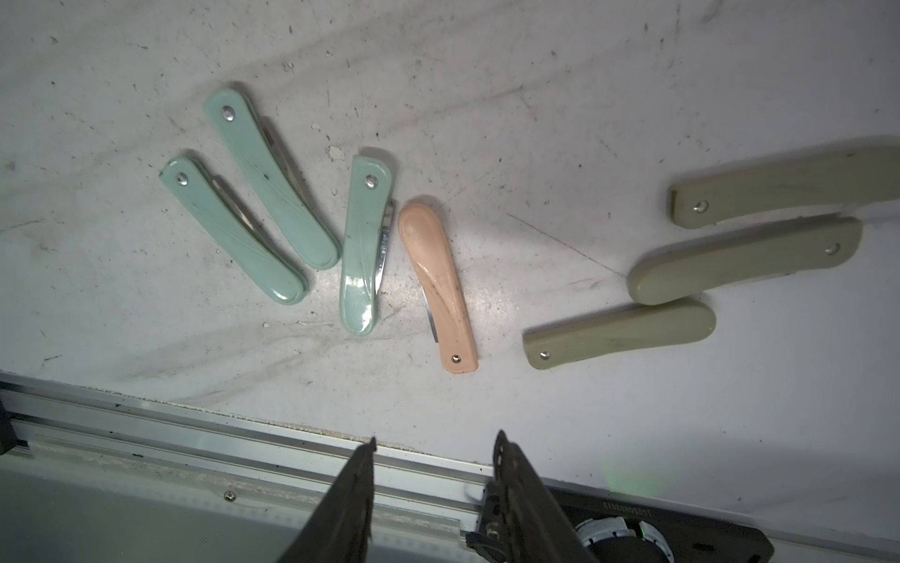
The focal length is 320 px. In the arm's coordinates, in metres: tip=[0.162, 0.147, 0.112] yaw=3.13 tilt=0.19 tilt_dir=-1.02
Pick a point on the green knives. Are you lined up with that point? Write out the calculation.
Green knives: at (273, 179)
Spot straight below the gripper: (456, 322)
Gap right in the picture ≈ -0.099 m
Gap up in the picture ≈ 0.074 m
Picture right, in the arm's axes = (cos(yaw), sin(yaw)) = (cos(3.13), sin(3.13)) = (-1.000, 0.012)
Picture up, in the arm's axes = (-sin(yaw), cos(yaw)) = (-0.012, -1.000)
Move = gap right * picture right + gap up * picture up = -0.099 * (-1.000, 0.012) + 0.074 * (-0.012, -1.000) = (0.098, -0.075) m
Goal = tip + move = (0.162, 0.147) + (0.098, -0.075) = (0.260, 0.072) m
Length of the move = sqrt(0.098^2 + (-0.075)^2) = 0.123 m
Lined up (within 0.02 m)? 0.123 >= 0.02, so no
